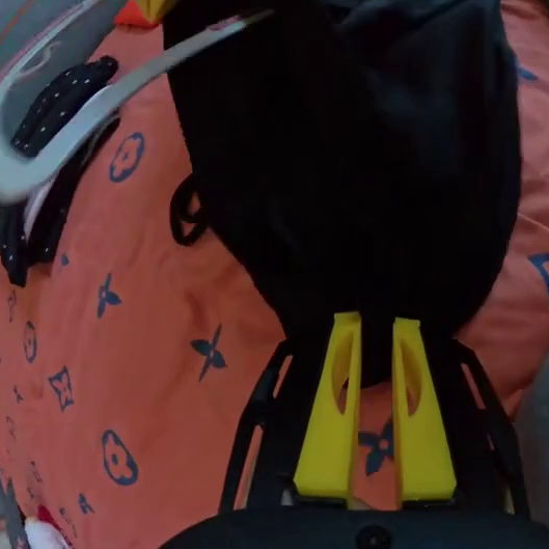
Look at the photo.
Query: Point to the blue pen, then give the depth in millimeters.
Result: Not in view
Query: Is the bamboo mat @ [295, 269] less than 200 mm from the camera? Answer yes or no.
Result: No bamboo mat in this image
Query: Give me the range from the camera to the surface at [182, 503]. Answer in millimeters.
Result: 277 mm
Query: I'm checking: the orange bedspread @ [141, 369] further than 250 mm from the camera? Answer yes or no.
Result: Yes
